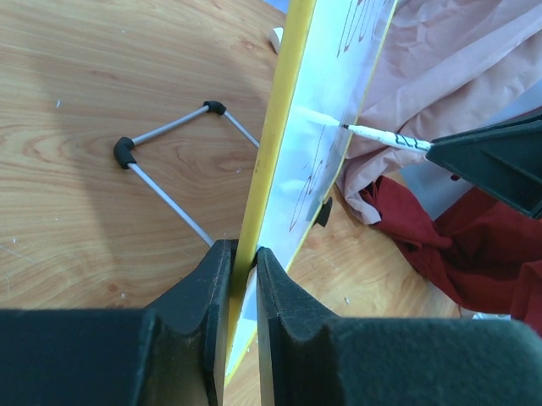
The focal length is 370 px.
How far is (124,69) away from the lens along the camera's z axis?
0.296 metres

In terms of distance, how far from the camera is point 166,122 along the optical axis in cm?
30.4

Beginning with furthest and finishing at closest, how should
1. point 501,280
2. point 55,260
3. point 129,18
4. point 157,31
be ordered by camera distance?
point 501,280 → point 157,31 → point 129,18 → point 55,260

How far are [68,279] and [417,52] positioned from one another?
534 mm

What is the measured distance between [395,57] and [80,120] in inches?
18.61

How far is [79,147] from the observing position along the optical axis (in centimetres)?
22.8

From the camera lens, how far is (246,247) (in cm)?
12.8

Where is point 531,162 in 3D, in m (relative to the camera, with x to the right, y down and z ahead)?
(0.177, -0.027, 0.260)

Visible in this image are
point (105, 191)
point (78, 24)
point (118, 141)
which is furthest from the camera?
point (78, 24)

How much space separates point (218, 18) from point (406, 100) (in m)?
0.263

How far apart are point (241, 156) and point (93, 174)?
0.163 metres

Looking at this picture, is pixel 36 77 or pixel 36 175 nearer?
pixel 36 175

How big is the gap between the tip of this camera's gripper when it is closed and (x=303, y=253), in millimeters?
221

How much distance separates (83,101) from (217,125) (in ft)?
0.442

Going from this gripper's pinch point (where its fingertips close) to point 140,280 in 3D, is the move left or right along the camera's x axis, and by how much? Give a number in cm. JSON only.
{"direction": "left", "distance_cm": 6.8}

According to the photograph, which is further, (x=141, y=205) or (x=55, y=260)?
(x=141, y=205)

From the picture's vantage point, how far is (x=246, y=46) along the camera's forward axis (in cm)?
50.7

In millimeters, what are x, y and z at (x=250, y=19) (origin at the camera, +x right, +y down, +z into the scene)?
(-33, -286, 566)

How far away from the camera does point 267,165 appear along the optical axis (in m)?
0.115

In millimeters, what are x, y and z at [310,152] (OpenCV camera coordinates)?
(18, -24, 175)

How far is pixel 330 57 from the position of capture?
0.460 ft

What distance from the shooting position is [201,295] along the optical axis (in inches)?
3.46

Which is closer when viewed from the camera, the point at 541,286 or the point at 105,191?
the point at 105,191

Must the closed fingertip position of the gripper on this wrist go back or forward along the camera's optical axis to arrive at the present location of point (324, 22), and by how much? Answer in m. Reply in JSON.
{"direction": "back", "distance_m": 0.037}

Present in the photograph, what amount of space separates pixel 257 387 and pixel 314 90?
0.198m

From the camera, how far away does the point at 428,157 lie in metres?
0.285

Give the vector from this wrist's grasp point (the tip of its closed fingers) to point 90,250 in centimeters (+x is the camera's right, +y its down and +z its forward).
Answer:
(-9.2, 0.7, 5.3)
